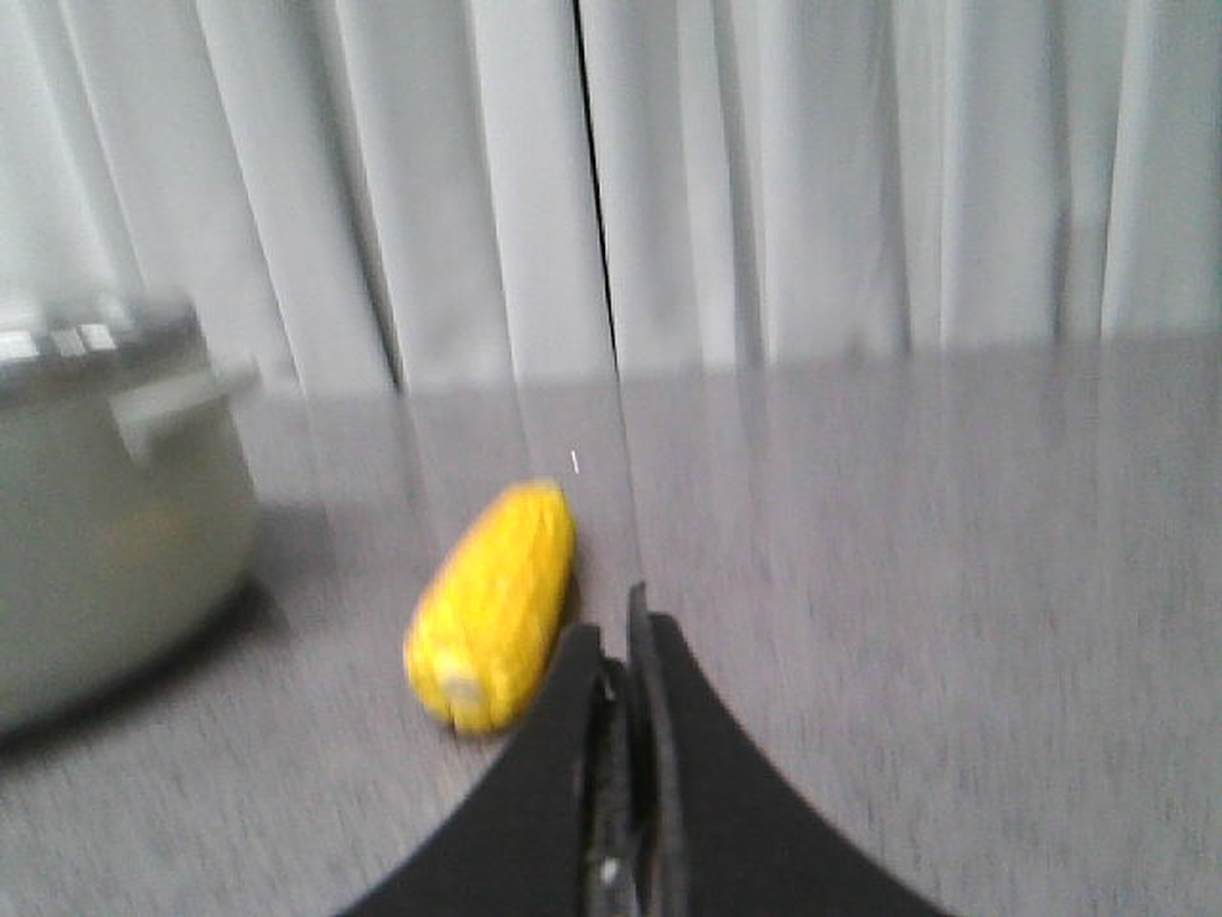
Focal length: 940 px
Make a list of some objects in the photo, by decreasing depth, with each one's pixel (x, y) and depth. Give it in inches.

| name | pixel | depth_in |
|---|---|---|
| white curtain | [348, 195] | 31.1 |
| gray metal pot | [128, 501] | 15.3 |
| yellow toy vegetable | [480, 639] | 13.6 |

